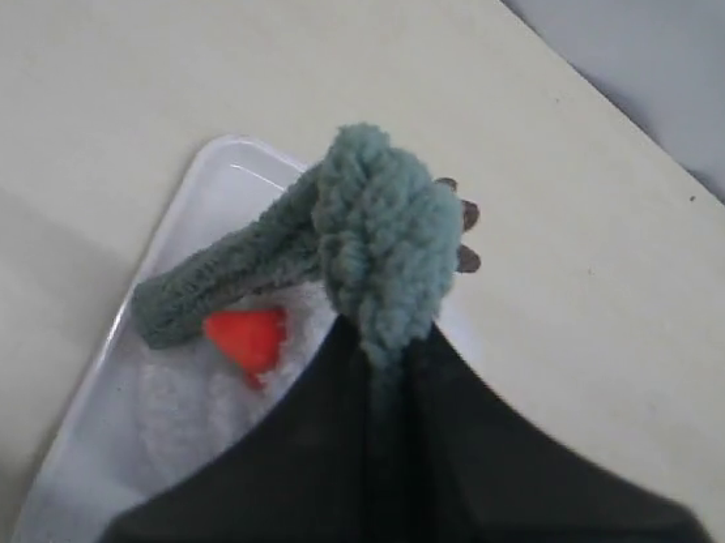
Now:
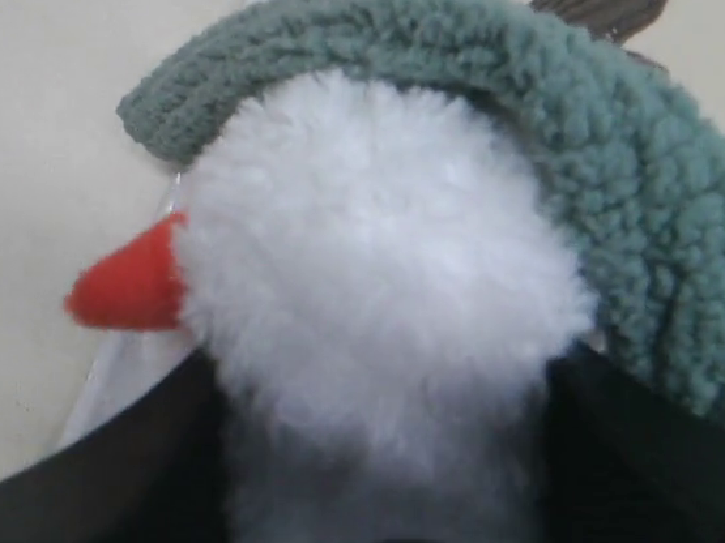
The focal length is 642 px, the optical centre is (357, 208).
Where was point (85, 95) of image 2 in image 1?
[79, 217]
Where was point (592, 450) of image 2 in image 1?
on the gripper
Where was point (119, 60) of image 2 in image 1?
[106, 193]
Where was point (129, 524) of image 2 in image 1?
on the gripper
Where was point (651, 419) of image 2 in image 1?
on the gripper
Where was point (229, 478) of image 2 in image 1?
on the gripper
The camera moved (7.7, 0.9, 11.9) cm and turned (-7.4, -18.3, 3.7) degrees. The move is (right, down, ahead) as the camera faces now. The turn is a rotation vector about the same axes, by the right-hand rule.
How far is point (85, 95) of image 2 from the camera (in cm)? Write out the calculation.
Match in image 1: (79, 217)
Lens distortion: small
With the camera's turn undone = (79, 217) rotated by (7.4, 18.3, -3.7) degrees = (297, 146)
Shift in x = 297 - 85 = 212 px
Pixels from centre = 297 - 357 = -60 px
Depth = (focal length · move right - pixels from centre · move ahead) / shift = (642 · 7.7 - (-60) · 11.9) / 212 = (4943.4 - (-714)) / 212 = 5657.4 / 212 = 26.7 cm
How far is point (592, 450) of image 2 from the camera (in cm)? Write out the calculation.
Match in image 1: it moves with the camera, so can't triangulate
Depth by eye ≈ 7.7 cm
